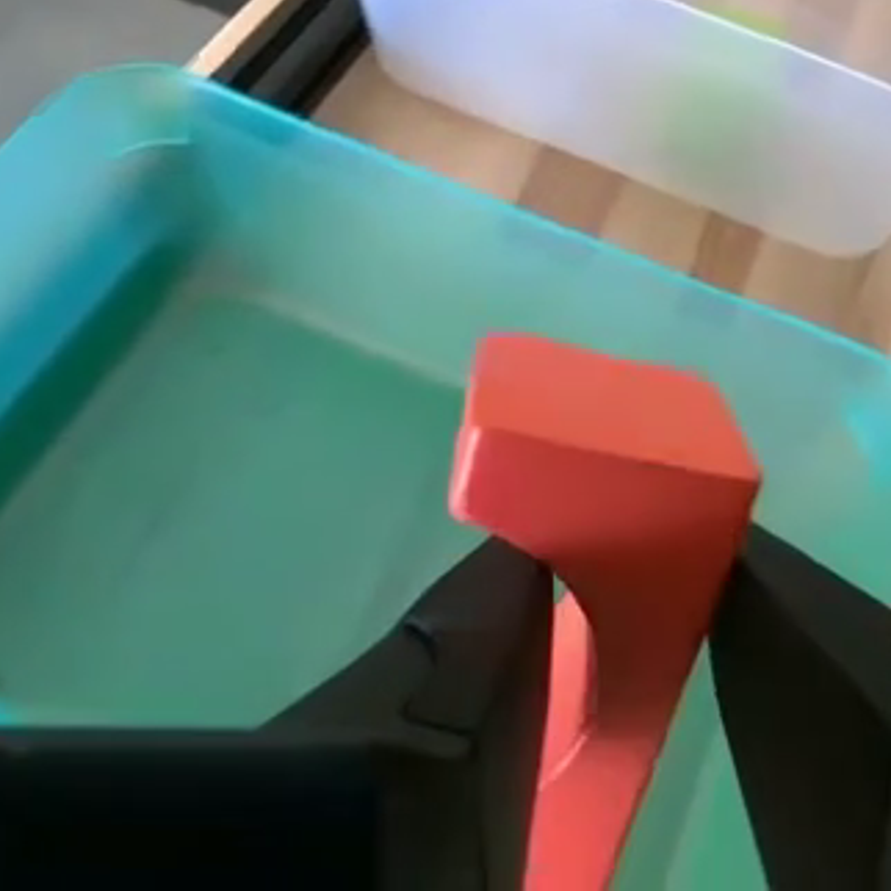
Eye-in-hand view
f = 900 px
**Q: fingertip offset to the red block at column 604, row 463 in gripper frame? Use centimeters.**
Left 0.6 cm / up 2.2 cm / back 2.1 cm

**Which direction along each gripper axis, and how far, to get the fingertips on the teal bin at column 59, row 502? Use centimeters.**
Left 12.6 cm / down 3.7 cm / forward 8.8 cm

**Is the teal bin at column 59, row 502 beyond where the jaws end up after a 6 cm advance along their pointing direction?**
Yes

